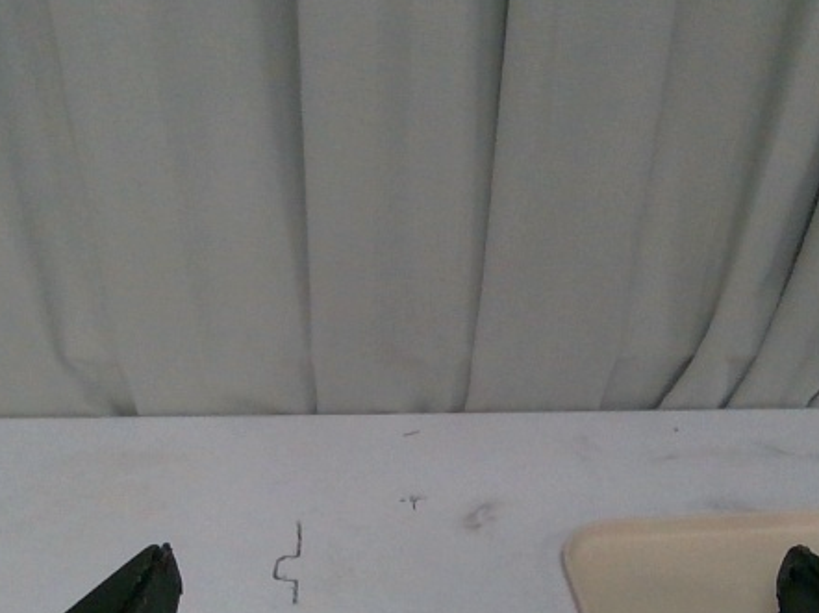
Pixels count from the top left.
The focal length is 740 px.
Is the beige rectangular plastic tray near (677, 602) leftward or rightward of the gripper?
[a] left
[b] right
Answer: [b] right
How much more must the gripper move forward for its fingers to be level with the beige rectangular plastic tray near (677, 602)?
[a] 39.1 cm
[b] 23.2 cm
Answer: [b] 23.2 cm
